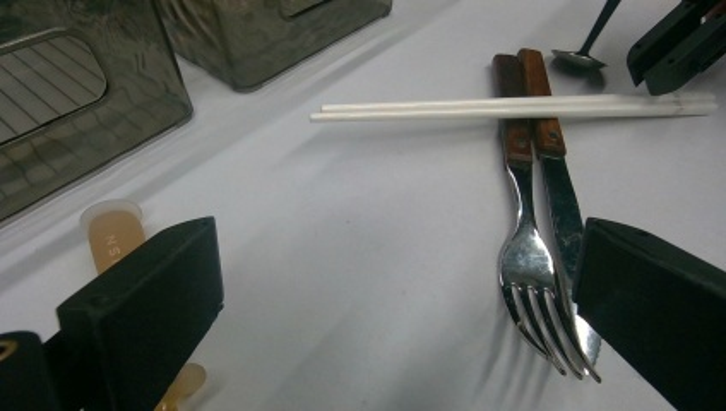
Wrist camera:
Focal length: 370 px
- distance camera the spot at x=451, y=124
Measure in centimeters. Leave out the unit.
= 21.1
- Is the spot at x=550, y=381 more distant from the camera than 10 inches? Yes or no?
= no
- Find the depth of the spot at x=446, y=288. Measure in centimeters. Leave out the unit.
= 14.9
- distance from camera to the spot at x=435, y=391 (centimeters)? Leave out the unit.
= 12.6
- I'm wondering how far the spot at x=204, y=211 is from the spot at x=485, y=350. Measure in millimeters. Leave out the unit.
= 130
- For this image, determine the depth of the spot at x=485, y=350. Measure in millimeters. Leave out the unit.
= 135
